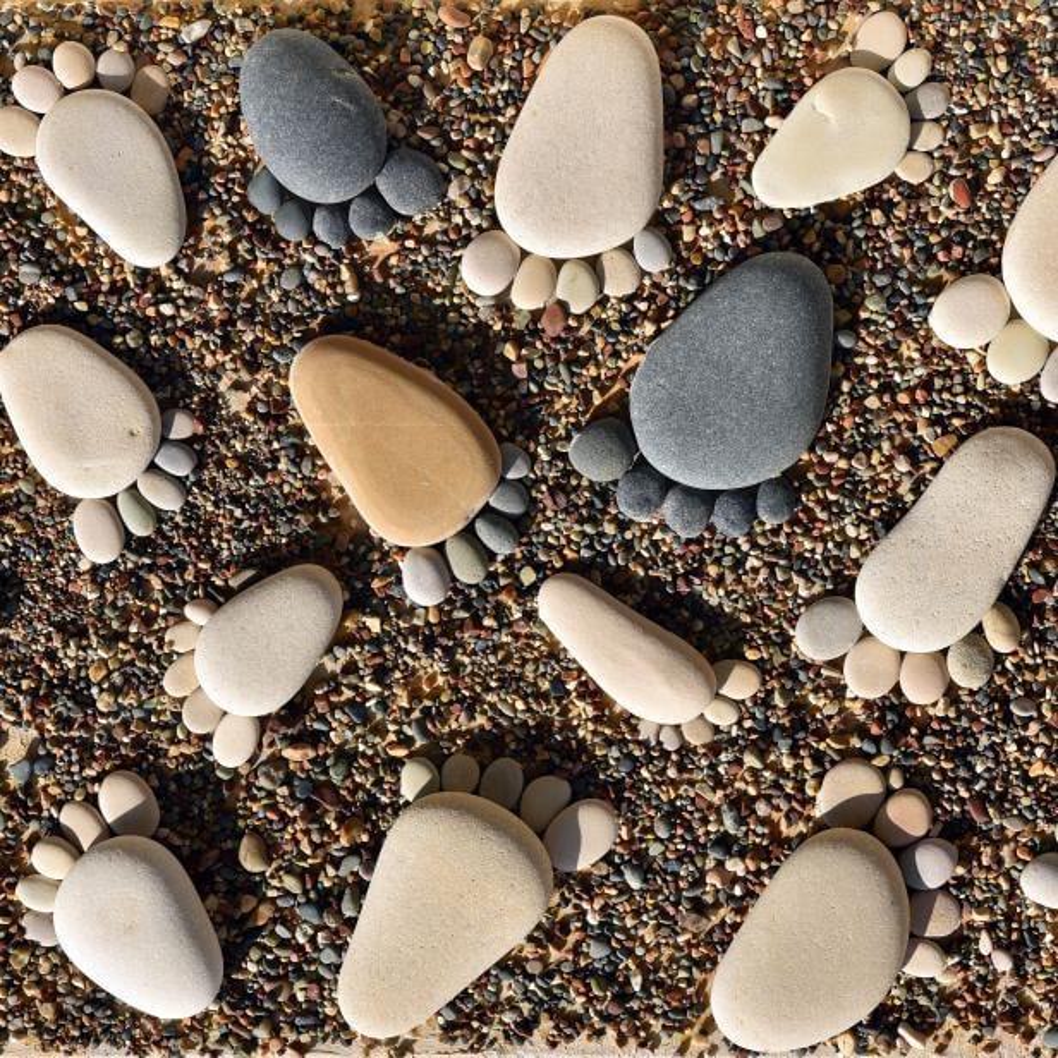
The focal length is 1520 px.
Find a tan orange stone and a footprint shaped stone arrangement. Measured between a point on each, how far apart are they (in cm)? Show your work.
Tan orange stone: at (395, 438), depth ≈ 65.4 cm
Footprint shaped stone arrangement: at (579, 177), depth ≈ 65.0 cm
Offset across the image ≈ 13.7 cm
Depth offset = 65.4 - 65.0 = 0.4 cm
Total distance = √(offset across the image² + depth offset²) = √(13.7² + 0.4²) = 13.7 cm
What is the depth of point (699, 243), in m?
0.66
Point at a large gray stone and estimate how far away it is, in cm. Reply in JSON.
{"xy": [739, 376], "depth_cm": 64.9}
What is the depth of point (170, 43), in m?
0.66
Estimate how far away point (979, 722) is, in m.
0.67
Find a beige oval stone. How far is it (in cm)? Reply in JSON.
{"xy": [440, 911], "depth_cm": 66.2}
